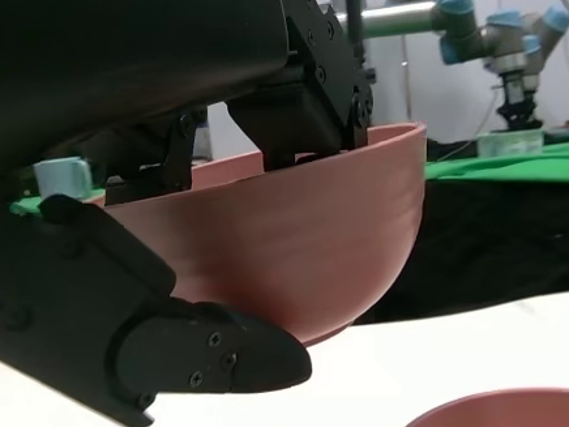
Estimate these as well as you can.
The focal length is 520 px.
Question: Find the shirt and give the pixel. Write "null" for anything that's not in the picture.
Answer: null

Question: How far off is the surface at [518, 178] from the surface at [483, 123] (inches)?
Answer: about 45.5 inches

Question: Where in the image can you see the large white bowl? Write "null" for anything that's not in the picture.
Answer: null

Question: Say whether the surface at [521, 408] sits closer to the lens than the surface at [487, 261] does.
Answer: yes

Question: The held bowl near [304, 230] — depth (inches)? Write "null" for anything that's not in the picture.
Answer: about 5.1 inches

